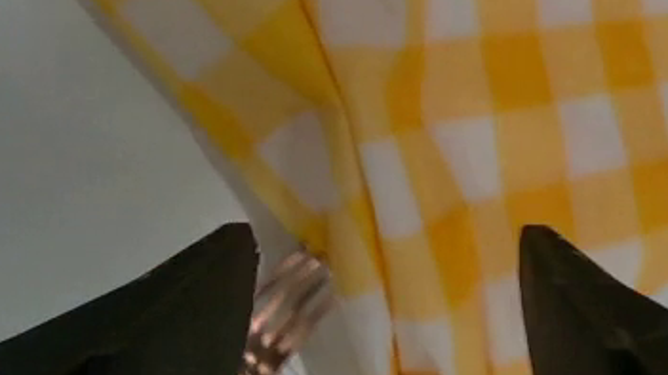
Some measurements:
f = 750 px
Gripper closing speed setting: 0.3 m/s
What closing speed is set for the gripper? 0.3 m/s
I'm aiming for the point @ 288,305: left or right from here? left
In the approach direction, what's the distance between the fingertips and the point @ 288,305? 0.025 metres
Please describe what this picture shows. A yellow and white checked cloth lies beside a plain pale surface, with a shiny, ridged, copper-toned metal object near the bottom between two dark gripper fingers.
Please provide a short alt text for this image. A yellow and white checked cloth and a shiny metal object seen between dark gripper fingers.
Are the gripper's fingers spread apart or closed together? Spread apart
